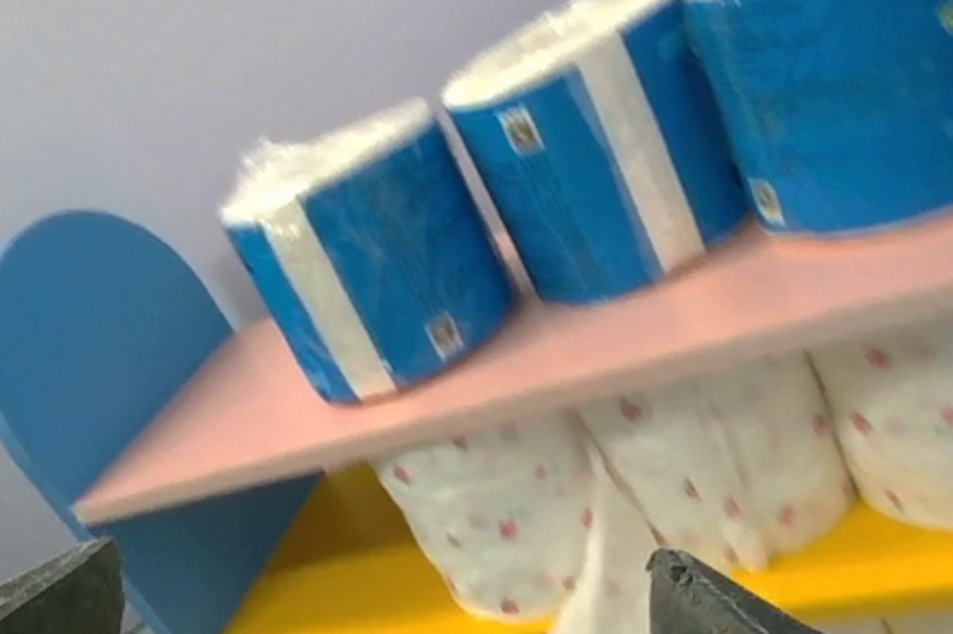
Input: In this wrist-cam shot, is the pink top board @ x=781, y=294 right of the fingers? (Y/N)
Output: Y
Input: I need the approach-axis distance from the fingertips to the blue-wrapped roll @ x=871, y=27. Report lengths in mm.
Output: 217 mm
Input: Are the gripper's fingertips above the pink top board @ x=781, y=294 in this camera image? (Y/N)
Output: N
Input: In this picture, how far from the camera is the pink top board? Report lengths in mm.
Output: 345 mm
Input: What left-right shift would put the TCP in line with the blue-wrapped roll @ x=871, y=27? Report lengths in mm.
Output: right: 151 mm
